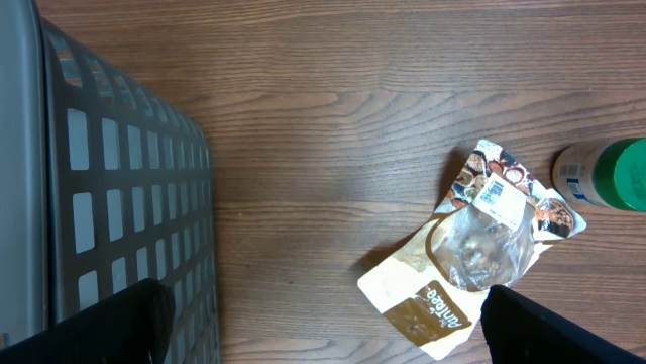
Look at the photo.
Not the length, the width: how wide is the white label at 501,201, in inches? Approx. 2 inches
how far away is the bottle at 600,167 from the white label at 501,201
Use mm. Approx. 86 millimeters
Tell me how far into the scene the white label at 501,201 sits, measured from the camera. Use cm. Approx. 32 centimeters
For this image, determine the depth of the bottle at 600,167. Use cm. Approx. 29 centimeters
